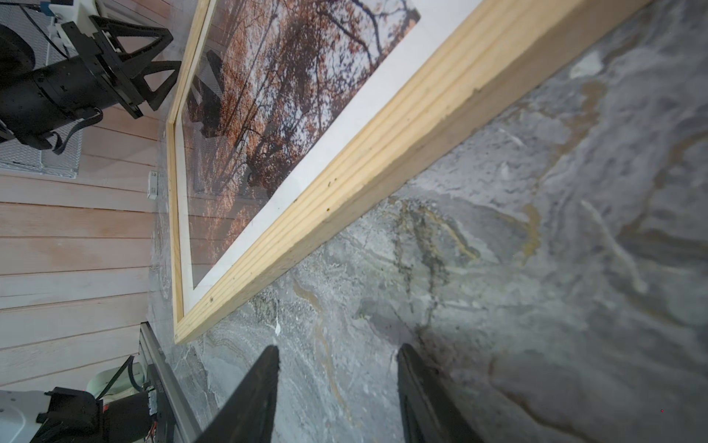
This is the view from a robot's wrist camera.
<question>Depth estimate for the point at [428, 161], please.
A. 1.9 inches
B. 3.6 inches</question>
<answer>B</answer>
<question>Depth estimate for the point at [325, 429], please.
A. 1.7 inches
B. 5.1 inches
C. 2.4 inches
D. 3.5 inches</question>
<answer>B</answer>
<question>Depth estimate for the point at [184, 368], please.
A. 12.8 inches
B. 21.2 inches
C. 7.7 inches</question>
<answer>A</answer>
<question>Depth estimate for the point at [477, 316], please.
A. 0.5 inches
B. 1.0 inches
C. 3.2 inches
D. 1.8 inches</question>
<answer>C</answer>
